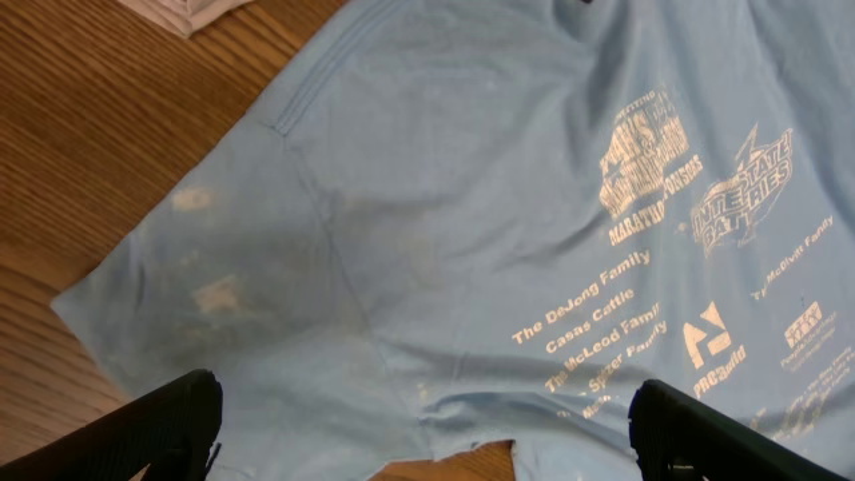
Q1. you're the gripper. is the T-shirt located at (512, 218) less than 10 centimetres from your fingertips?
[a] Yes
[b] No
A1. b

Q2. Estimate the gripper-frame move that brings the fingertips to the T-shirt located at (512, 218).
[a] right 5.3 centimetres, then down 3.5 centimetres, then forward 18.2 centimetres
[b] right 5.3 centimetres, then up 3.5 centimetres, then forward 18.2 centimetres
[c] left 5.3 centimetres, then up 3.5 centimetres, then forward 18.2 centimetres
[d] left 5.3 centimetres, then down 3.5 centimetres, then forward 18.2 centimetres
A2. a

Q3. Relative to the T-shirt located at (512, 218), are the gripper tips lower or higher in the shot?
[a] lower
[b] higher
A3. a

